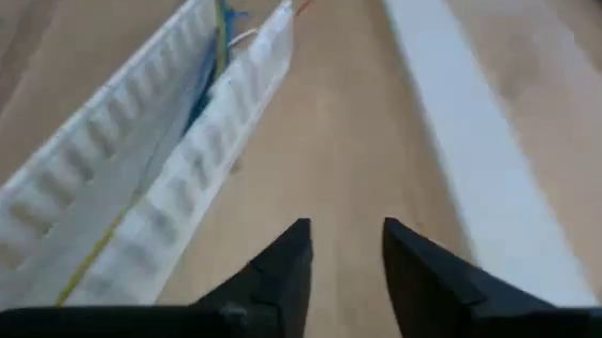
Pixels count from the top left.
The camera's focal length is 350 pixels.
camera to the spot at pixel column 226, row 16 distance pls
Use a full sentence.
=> The estimated depth of the spot at pixel column 226, row 16 from the camera is 26.2 centimeters.
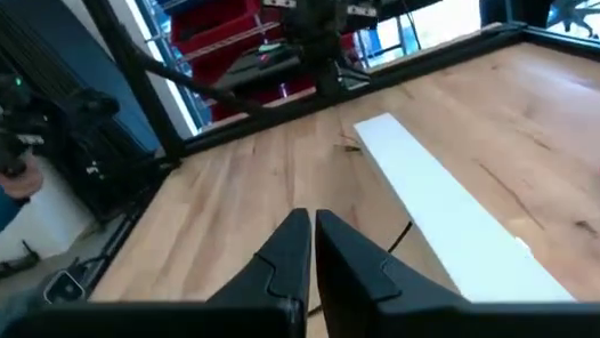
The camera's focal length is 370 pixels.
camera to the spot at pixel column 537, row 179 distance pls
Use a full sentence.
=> The estimated depth of the spot at pixel column 537, row 179 from the camera is 36.3 centimeters.
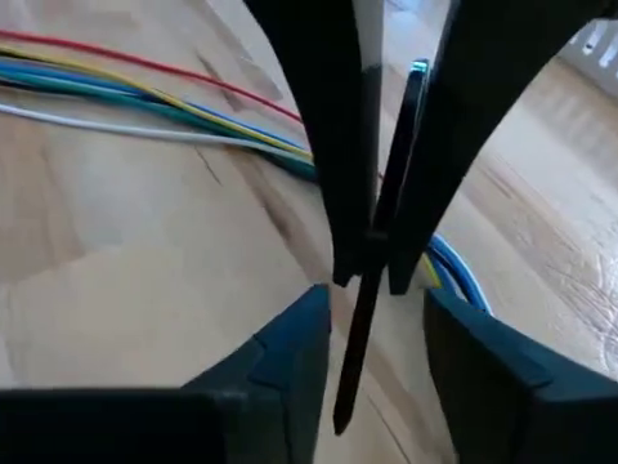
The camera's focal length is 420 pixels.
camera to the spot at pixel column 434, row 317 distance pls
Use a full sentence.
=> The estimated depth of the spot at pixel column 434, row 317 from the camera is 9.0 centimeters.
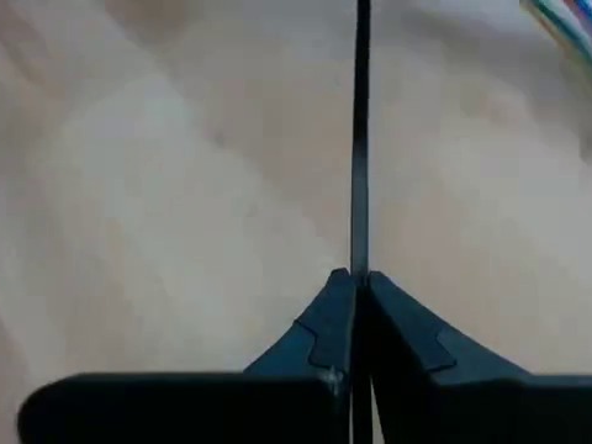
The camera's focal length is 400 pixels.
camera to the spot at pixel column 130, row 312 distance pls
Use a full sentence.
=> The estimated depth of the spot at pixel column 130, row 312 from the camera is 11.4 centimeters.
